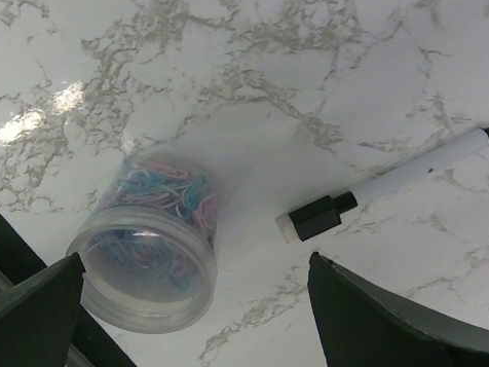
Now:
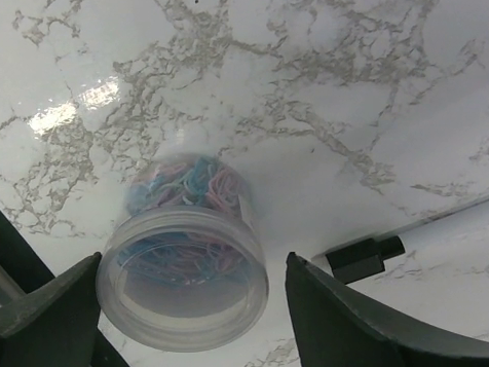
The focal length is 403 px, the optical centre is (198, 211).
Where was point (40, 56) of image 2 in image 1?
[12, 36]
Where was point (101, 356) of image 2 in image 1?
[84, 333]
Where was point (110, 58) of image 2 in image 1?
[78, 36]
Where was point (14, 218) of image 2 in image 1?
out of view
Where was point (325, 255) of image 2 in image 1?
[288, 214]
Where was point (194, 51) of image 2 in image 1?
[156, 27]
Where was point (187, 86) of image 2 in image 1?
[151, 60]
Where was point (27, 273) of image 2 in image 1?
[8, 256]
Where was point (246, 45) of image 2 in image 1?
[202, 20]
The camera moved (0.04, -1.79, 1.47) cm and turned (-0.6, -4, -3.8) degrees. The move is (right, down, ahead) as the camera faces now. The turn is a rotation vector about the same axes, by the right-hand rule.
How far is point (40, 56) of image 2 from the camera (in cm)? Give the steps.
Match in image 1: (12, 36)
Lens distortion: small
Without the rotation = (12, 36) rotated by (0.6, 4, 3.8) degrees = (56, 25)
Disparity in y = 25 - 56 = -31 px
Pixels from centre = 25 - 211 = -186 px
Depth = (focal length × move down - pixels from centre × move ahead) / disparity = (403 × (-1.79) - (-186) × 1.47) / (-31) = (-721.37 - (-273.42)) / (-31) = -447.95 / (-31) = 14.4 cm
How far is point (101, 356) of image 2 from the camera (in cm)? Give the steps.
Match in image 1: (84, 333)
Lens distortion: small
Without the rotation = (84, 333) rotated by (0.6, 4, 3.8) degrees = (107, 320)
Disparity in y = 320 - 356 = -36 px
Pixels from centre = 320 - 211 = 109 px
Depth = (focal length × move down - pixels from centre × move ahead) / disparity = (403 × (-1.79) - 109 × 1.47) / (-36) = (-721.37 - 160.23) / (-36) = -881.6 / (-36) = 24.5 cm
